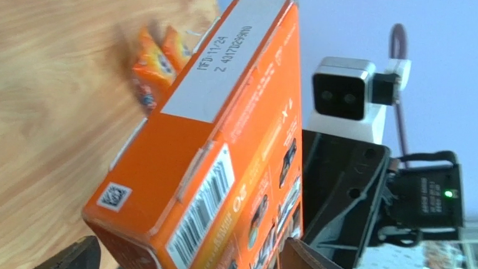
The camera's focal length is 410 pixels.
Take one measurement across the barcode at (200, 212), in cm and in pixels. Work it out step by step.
True span ≈ 3.5 cm
Opposite edges: (174, 263), (230, 156)
Span in pixels = √((230 − 174)² + (263 − 156)²) = 121 px
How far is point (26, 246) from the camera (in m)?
0.314
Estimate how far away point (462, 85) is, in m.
0.647
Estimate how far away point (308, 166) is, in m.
0.305
